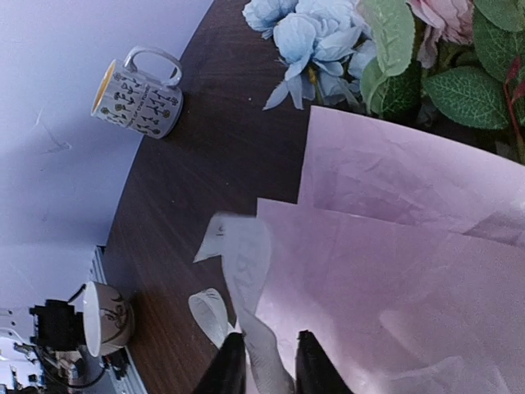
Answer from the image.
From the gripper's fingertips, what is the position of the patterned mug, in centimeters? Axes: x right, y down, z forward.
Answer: [-17.7, -18.0, 23.4]
